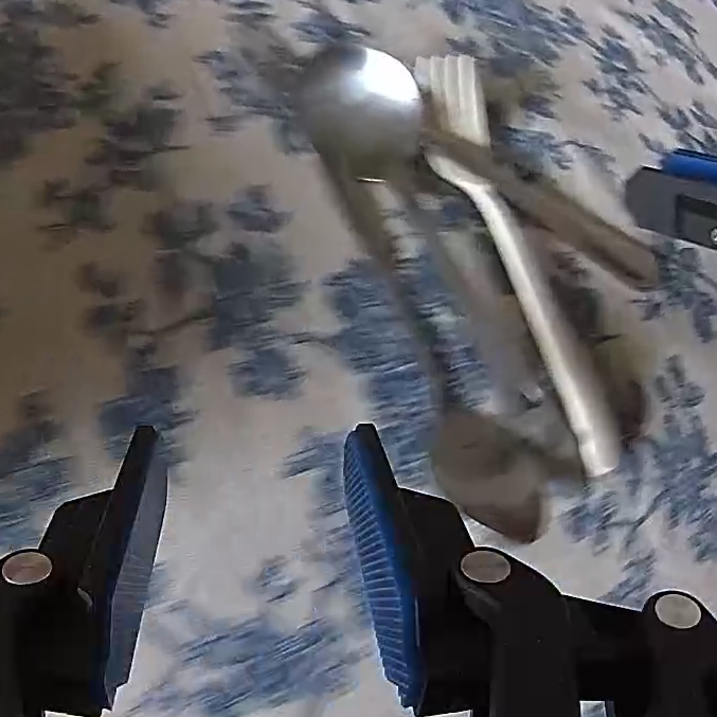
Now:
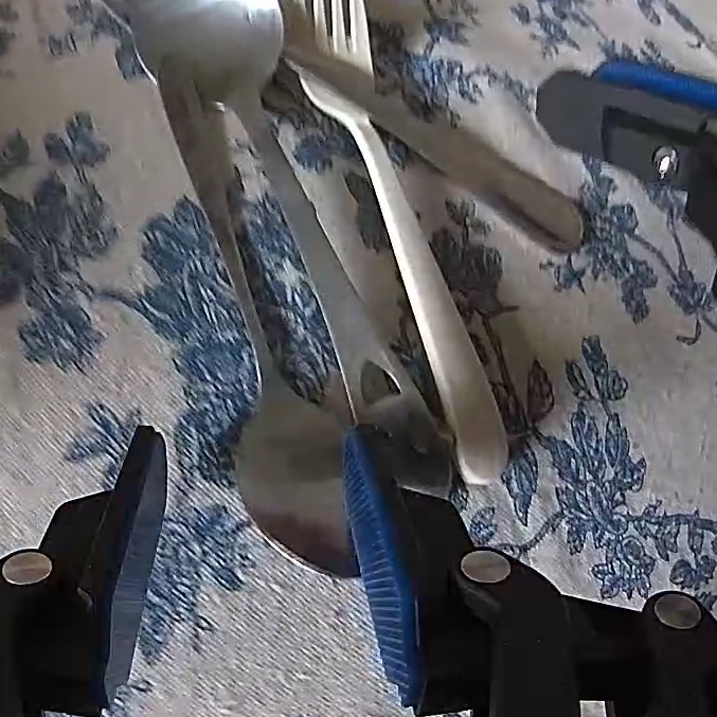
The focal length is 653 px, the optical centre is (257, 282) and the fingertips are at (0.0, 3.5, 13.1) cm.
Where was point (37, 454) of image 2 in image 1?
[261, 472]
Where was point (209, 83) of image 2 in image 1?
[362, 160]
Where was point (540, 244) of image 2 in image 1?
[628, 284]
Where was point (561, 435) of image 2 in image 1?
[657, 435]
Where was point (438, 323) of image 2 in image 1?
[563, 351]
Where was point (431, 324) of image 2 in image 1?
[557, 352]
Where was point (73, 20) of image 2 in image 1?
[228, 101]
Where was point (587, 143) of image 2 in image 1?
[665, 224]
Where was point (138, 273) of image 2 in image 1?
[326, 319]
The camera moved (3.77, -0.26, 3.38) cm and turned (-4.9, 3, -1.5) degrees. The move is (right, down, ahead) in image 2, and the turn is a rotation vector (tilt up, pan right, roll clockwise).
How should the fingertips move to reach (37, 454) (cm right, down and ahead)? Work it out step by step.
In image 1: (261, 472)
Lens distortion: significant, but it mostly cancels in the depth
Corrected for the turn = (261, 472) rotated by (4.9, -3, 1.5) degrees = (223, 413)
Parallax in x = 223 - 37 = 186 px
Pixels from centre = 223 - 257 = -34 px
Depth = (focal length × move right - pixels from centre × move ahead) / parallax = (653 × 3.77 - (-34) × 3.38) / 186 = (2461.81 - (-114.92)) / 186 = 2576.73 / 186 = 13.9 cm
Right of the camera ≈ -5.0 cm
Down from the camera ≈ 3.9 cm
Offset = (right, down, depth) - fingertips = (-5.0, 3.9, 13.9) - (0.0, 3.5, 13.1) = (-5.0, 0.4, 0.8) cm
If I closed now, would that point be between the fingertips? maybe
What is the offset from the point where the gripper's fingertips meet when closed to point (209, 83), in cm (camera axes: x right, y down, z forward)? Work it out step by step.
In image 1: (362, 160)
Lens distortion: small
Corrected for the turn = (362, 160) rotated by (4.9, -3, 1.5) degrees = (333, 105)
Parallax in x = 333 - 209 = 124 px
Pixels from centre = 333 - 257 = 76 px
Depth = (focal length × move right - pixels from centre × move ahead) / parallax = (653 × 3.77 - 76 × 3.38) / 124 = (2461.81 - 256.88) / 124 = 2204.93 / 124 = 17.8 cm
Right of the camera ≈ -1.4 cm
Down from the camera ≈ -5.6 cm
Offset = (right, down, depth) - fingertips = (-1.4, -5.6, 17.8) - (0.0, 3.5, 13.1) = (-1.4, -9.1, 4.7) cm
If I closed now, would that point be between the fingertips? no
